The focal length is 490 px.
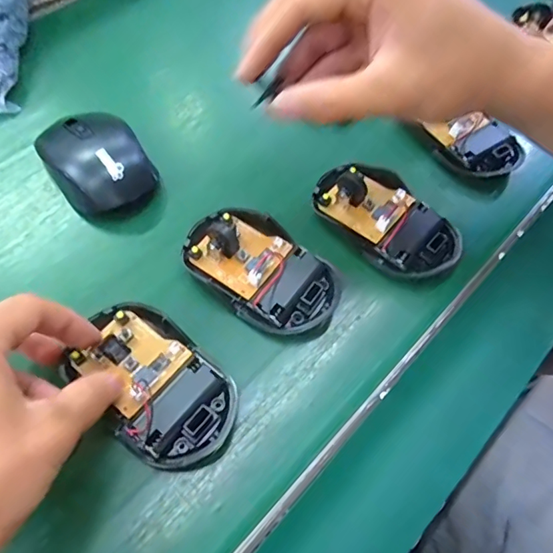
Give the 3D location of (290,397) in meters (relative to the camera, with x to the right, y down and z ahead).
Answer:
(0.007, 0.064, 0.260)

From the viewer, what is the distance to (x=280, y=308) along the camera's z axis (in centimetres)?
27.1

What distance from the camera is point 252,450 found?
9.65 inches

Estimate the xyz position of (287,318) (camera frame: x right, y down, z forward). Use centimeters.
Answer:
(0.6, 2.3, 27.2)

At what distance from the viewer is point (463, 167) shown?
0.336 metres

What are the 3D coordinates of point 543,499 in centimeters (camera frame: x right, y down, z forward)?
(22.2, 18.5, 40.9)

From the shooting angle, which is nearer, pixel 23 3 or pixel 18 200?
pixel 18 200

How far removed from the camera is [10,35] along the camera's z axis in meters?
0.364

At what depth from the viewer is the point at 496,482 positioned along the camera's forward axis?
0.435 metres

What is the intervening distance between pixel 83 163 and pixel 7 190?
53 mm

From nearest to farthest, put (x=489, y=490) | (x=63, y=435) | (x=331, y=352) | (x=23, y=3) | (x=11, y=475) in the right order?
(x=11, y=475) → (x=63, y=435) → (x=331, y=352) → (x=23, y=3) → (x=489, y=490)

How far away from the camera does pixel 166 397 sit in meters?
0.243

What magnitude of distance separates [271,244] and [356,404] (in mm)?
104

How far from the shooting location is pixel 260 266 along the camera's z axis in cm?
28.0

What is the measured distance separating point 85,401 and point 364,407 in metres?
0.139

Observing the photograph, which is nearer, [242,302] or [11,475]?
[11,475]

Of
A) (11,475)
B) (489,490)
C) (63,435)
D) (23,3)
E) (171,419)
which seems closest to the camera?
(11,475)

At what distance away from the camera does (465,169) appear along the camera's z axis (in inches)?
13.22

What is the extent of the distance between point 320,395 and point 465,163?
0.187 metres

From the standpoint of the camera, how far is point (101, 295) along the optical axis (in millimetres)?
294

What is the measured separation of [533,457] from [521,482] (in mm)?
26

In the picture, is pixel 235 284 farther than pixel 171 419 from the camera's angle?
Yes
